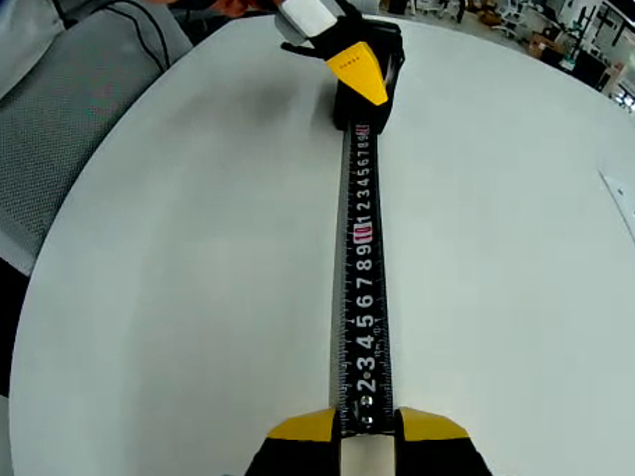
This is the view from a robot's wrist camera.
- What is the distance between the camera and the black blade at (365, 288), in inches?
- about 5.3 inches
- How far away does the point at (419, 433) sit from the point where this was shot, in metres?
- about 0.073 metres
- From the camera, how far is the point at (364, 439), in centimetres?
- about 11.0 centimetres
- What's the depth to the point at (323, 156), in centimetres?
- about 21.0 centimetres
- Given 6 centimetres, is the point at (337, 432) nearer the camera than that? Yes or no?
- no
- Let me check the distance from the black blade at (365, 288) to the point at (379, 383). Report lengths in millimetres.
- about 44 millimetres
